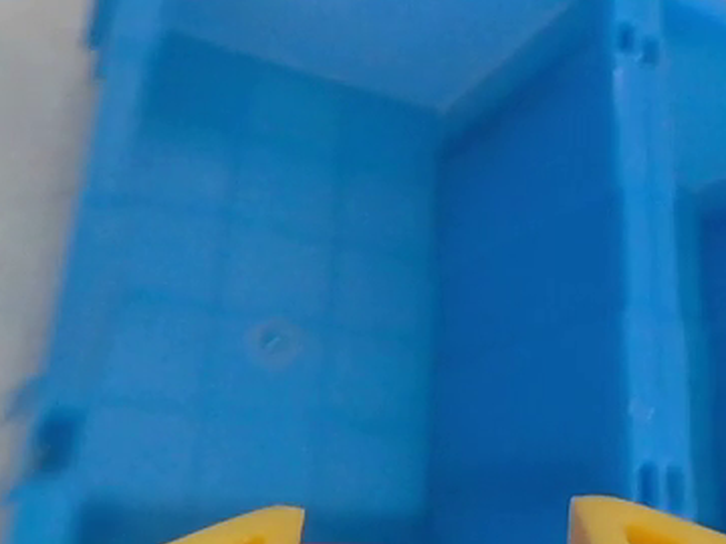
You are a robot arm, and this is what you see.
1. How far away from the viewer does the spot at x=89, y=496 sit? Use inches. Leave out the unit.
9.8
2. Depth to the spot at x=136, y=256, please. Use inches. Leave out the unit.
10.7
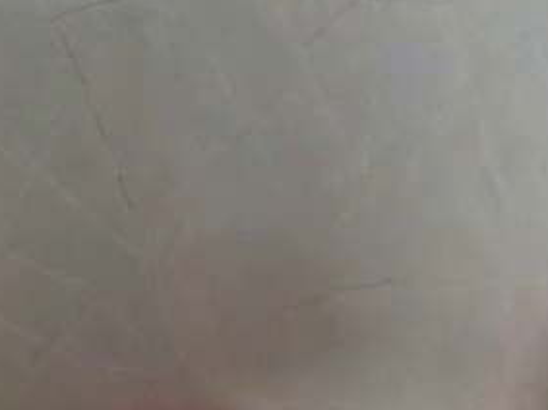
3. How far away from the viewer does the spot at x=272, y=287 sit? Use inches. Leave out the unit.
4.3
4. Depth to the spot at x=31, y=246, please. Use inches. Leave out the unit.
3.9
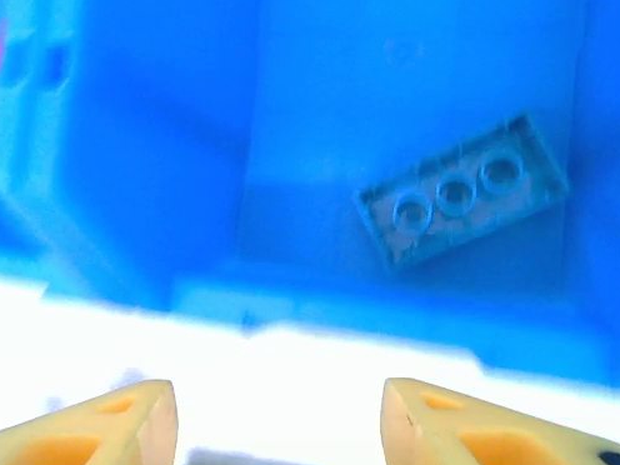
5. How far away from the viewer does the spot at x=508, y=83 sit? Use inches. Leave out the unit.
7.5
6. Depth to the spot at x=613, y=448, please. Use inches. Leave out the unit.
2.7
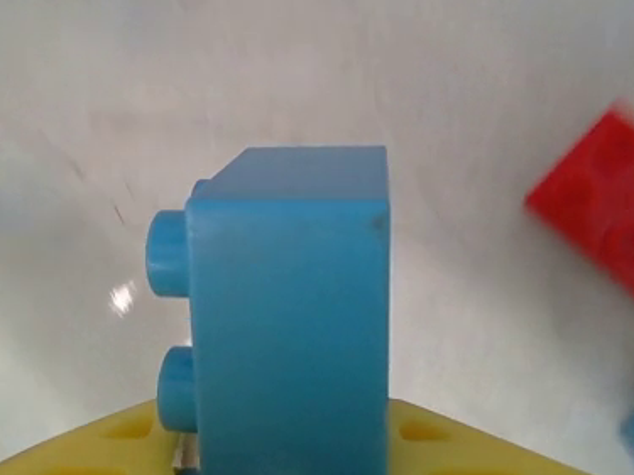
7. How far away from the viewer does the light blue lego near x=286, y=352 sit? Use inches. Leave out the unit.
2.6
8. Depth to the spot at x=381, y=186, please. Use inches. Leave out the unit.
2.7
